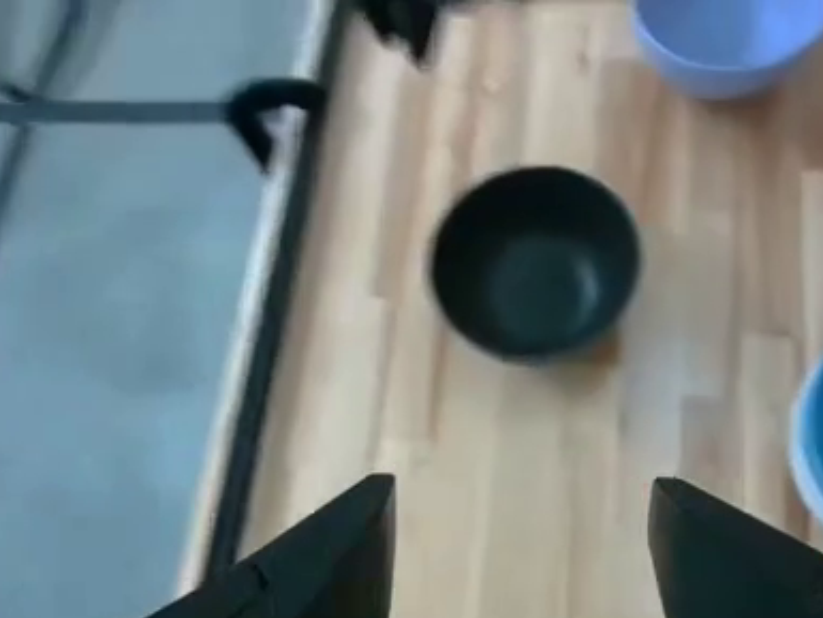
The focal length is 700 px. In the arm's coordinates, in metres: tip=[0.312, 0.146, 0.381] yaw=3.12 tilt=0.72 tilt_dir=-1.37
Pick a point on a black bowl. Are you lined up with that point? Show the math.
Black bowl: pixel (537, 238)
Spot straight below the gripper: (597, 612)
Error right in the image ≈ -0.028 m
Error up in the image ≈ 0.270 m
Image right, in the arm's axes = (cos(yaw), sin(yaw)) = (cos(3.12), sin(3.12)) = (-1.000, 0.022)
Image up, in the arm's axes = (-sin(yaw), cos(yaw)) = (-0.022, -1.000)
Move = error right × image right + error up × image up = -0.028 × (-1.000, 0.022) + 0.270 × (-0.022, -1.000) = (0.022, -0.271) m
Goal = tip + move = (0.312, 0.146) + (0.022, -0.271) = (0.334, -0.125) m
Length of the move = √(0.022² + (-0.271)²) = 0.272 m
Lined up (within 0.02 m)? 0.272 ≥ 0.02, so no
